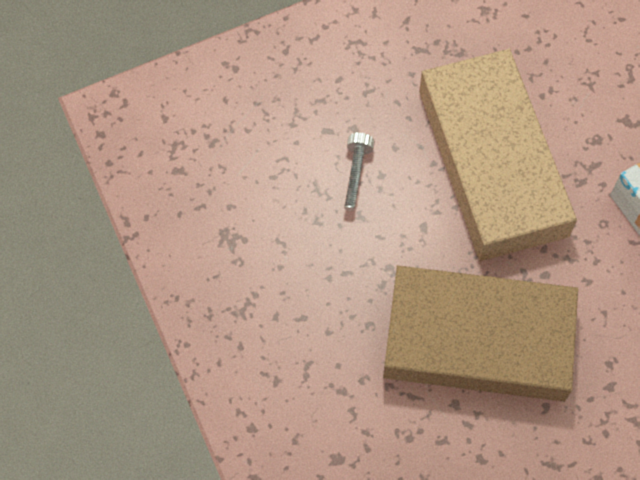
Looking through the camera, the bolt at 358,149 is about 64 cm away.
From the viewpoint of this photo, the box at 496,155 is 62 cm away.
The camera is separated from the point at 401,328 by 59 cm.
The point at 548,182 sits 61 cm from the camera.
